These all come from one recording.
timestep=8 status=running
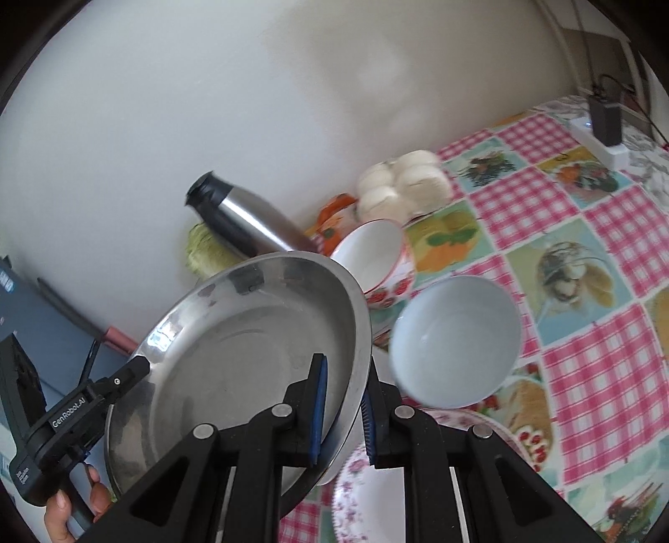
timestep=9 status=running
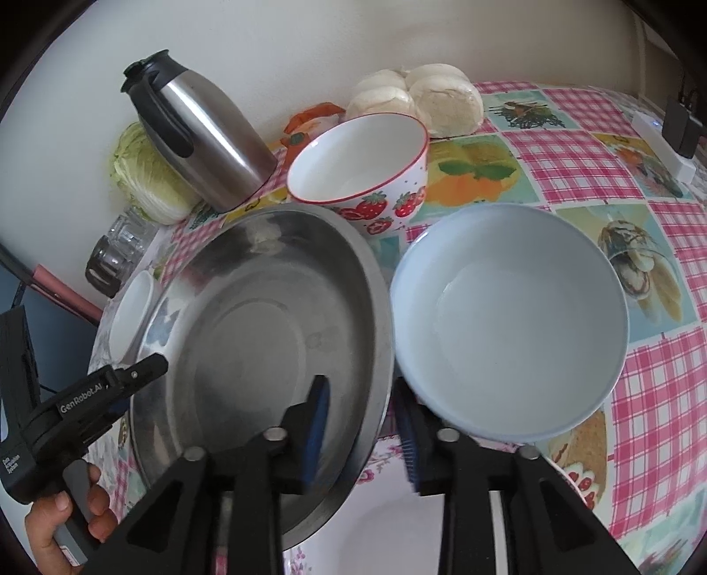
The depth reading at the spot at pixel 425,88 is 190 mm.
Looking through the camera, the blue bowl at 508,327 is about 125 mm away.
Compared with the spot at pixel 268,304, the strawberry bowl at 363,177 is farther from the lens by 48 mm.
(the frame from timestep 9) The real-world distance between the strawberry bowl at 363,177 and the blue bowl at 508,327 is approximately 191 mm.
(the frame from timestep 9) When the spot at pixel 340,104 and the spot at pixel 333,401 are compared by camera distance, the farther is the spot at pixel 340,104.
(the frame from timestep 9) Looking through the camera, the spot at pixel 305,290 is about 177 mm away.
